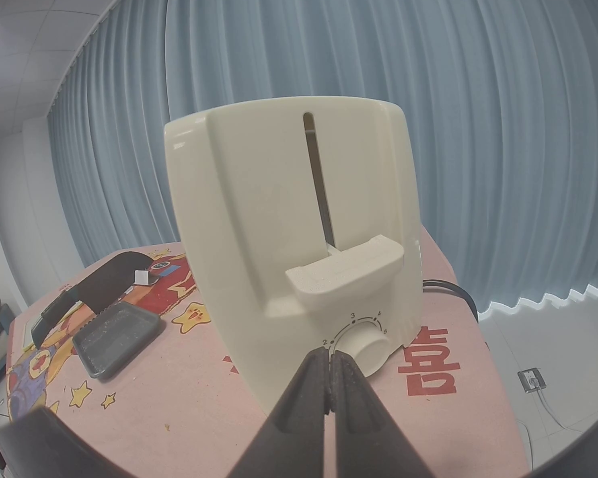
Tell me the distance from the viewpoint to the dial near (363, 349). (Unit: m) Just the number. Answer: 0.090
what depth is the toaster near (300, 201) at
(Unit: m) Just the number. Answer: 0.085
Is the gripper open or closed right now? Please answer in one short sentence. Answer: The gripper is closed.
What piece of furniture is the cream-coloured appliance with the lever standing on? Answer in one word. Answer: Table
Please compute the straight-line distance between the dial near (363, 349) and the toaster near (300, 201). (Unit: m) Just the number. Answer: 0.075
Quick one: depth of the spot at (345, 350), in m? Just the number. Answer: 0.094
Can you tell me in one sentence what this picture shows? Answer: A cream-white toaster with a lever and a numbered dial stands on a table with a pink patterned cover, with a grey tray to its left, pale blue curtains behind it and dark gripper fingers in front.
